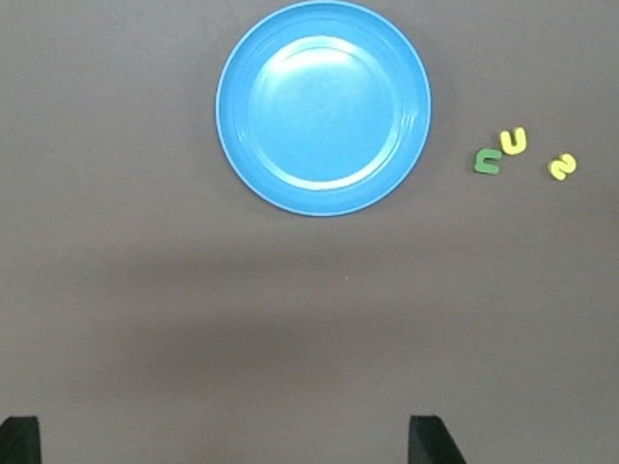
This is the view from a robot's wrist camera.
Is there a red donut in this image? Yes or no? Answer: no
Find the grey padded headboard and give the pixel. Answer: I don't see a grey padded headboard.
Is an empty blue plate in the frame? Yes or no? Answer: yes
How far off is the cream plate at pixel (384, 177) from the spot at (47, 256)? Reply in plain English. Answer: I don't see any cream plate in this image.
